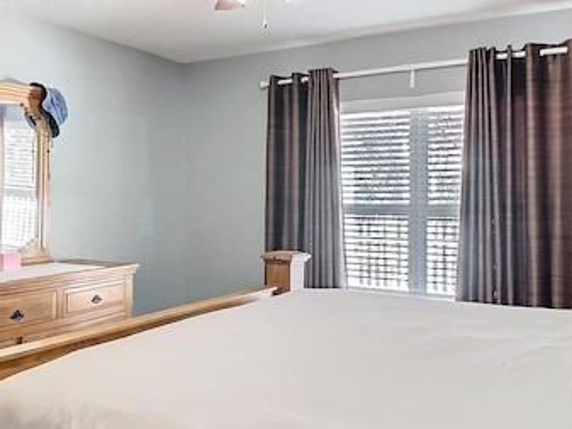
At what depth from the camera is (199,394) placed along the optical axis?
1271 millimetres

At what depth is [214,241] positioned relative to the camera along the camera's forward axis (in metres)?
4.38

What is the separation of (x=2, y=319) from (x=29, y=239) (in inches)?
31.8

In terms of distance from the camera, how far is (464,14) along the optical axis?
343 cm

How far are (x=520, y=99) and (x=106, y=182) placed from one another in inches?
101

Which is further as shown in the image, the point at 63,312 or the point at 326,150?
the point at 326,150

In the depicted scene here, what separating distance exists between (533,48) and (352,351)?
238 centimetres

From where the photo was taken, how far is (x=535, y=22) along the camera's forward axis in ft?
11.2

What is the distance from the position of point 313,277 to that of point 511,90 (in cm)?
161

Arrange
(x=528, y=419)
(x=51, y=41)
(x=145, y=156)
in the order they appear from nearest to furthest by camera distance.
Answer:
(x=528, y=419), (x=51, y=41), (x=145, y=156)

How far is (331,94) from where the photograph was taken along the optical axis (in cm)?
386

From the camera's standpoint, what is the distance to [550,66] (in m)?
3.31

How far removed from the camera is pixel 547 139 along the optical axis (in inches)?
131

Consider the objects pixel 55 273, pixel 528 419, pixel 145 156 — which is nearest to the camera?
pixel 528 419

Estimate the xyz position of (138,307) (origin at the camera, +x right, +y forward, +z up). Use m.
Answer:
(-1.04, 4.11, -0.66)

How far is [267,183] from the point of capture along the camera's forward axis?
4075 millimetres

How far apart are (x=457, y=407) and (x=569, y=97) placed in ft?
8.24

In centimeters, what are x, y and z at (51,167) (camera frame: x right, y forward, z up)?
(-140, 345, 28)

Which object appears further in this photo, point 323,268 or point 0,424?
point 323,268

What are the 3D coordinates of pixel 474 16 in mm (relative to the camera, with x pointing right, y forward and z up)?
(1065, 3467, 1133)

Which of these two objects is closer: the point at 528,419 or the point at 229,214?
the point at 528,419

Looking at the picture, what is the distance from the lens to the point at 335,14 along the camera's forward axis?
11.1 feet

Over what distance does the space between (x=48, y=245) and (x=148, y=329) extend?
173 cm
